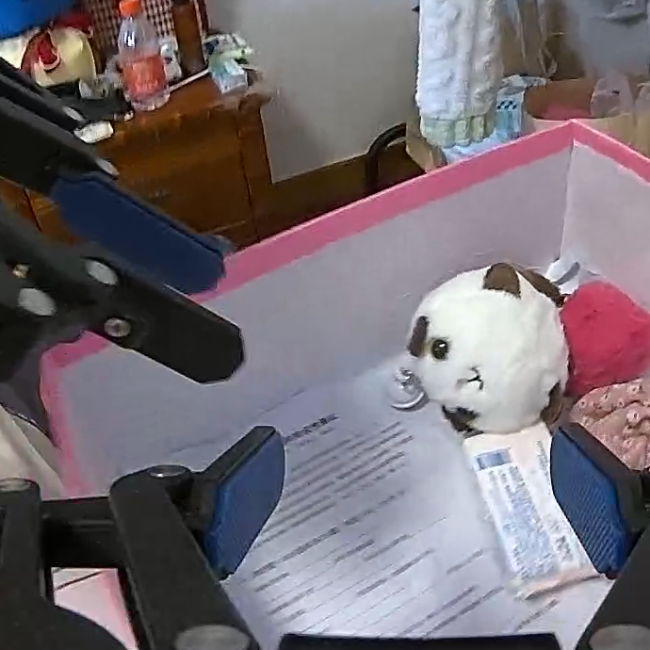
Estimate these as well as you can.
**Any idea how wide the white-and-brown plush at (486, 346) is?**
About 2.7 inches, judging by the image.

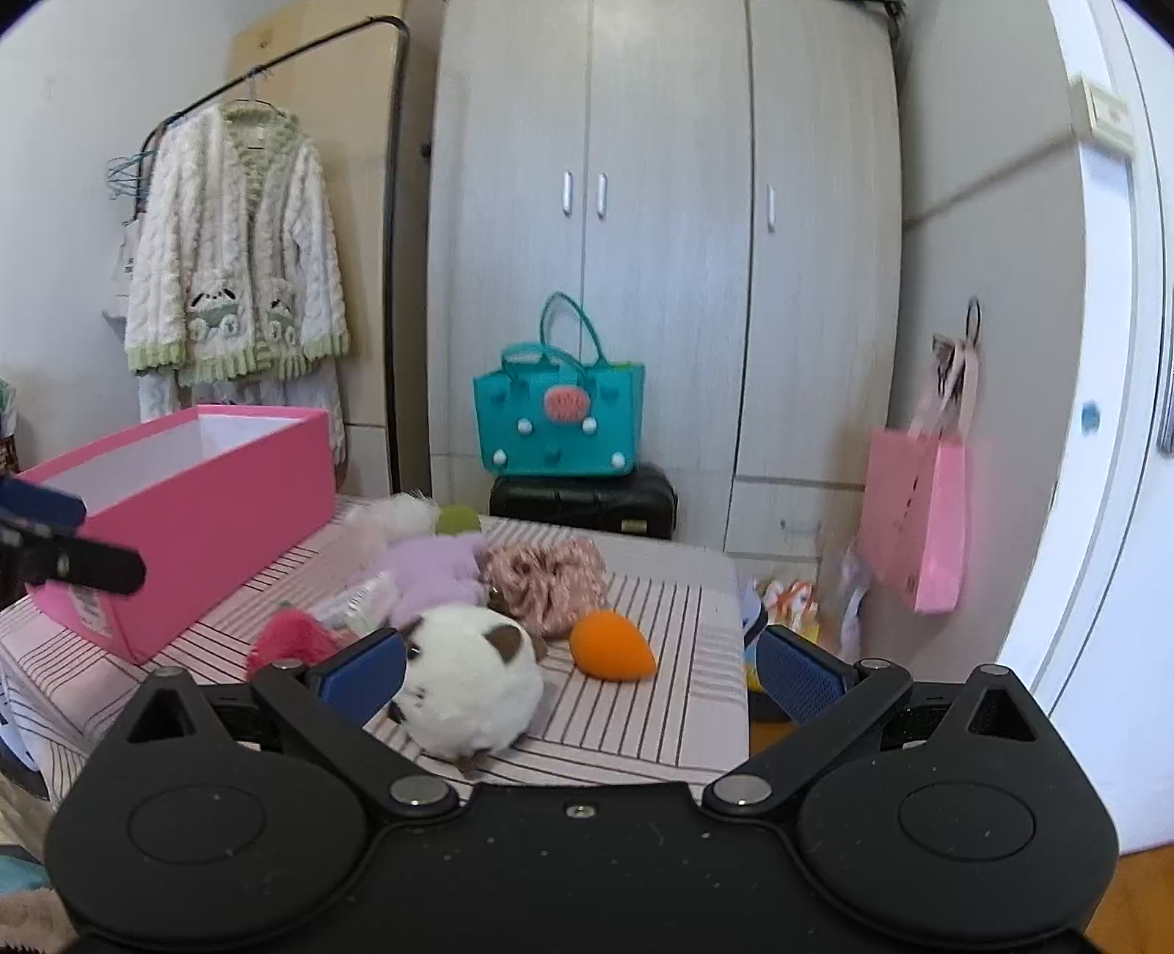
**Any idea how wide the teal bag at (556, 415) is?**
About 12.4 inches, judging by the image.

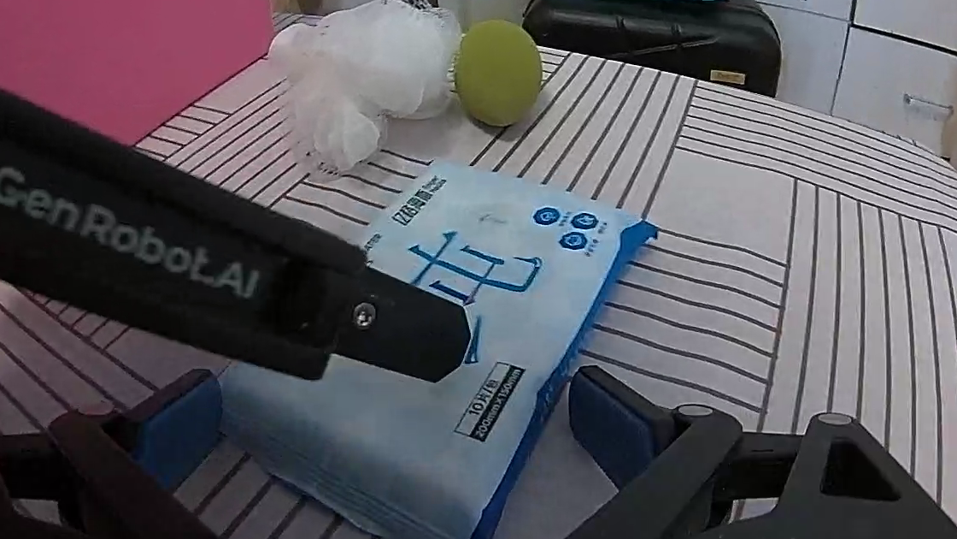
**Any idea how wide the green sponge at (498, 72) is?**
About 1.5 inches, judging by the image.

